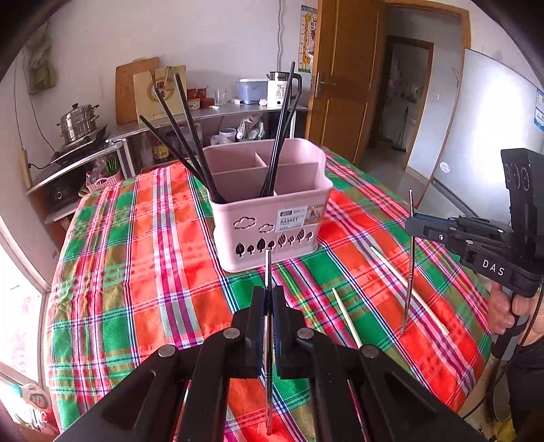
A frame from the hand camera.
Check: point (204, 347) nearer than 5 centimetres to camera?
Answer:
no
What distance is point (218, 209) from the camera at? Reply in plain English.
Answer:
The distance from the camera to point (218, 209) is 20.6 centimetres.
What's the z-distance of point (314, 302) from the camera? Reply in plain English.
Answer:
In camera coordinates, point (314, 302) has a depth of 24.7 centimetres.
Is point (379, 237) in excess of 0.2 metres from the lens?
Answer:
yes
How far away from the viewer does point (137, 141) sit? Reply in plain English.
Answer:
In this image, the depth of point (137, 141) is roughly 105.0 centimetres.
